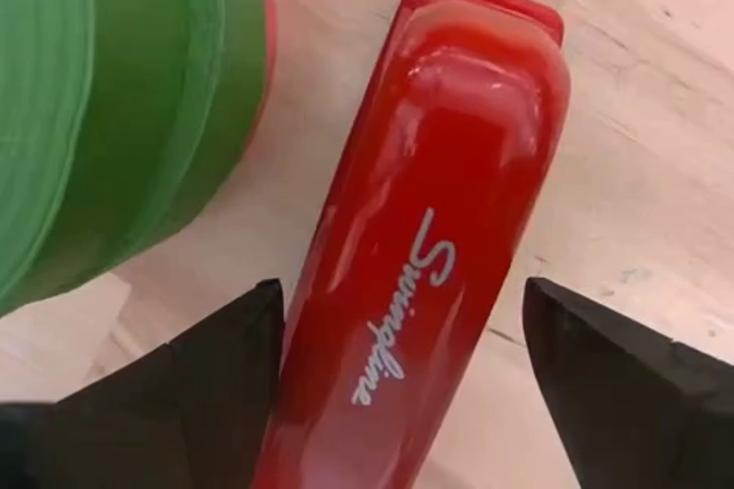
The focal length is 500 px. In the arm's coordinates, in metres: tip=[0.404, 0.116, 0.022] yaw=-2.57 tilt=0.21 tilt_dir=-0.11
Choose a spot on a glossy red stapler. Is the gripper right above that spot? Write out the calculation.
Glossy red stapler: pixel (410, 242)
Going straight down, the gripper lands at: (411, 300)
Gap right in the image ≈ 0.002 m
Gap up in the image ≈ 0.021 m
Image right, in the arm's axes = (cos(yaw), sin(yaw)) = (cos(-2.57), sin(-2.57)) = (-0.841, -0.541)
Image up, in the arm's axes = (-sin(yaw), cos(yaw)) = (0.541, -0.841)
Move = gap right × image right + gap up × image up = 0.002 × (-0.841, -0.541) + 0.021 × (0.541, -0.841) = (0.010, -0.019) m
New position = tip + move = (0.404, 0.116) + (0.010, -0.019) = (0.414, 0.097) m
Distance to move = √(0.010² + (-0.019)²) = 0.021 m
Lined up (within 0.02 m)? 0.021 ≥ 0.02, so no
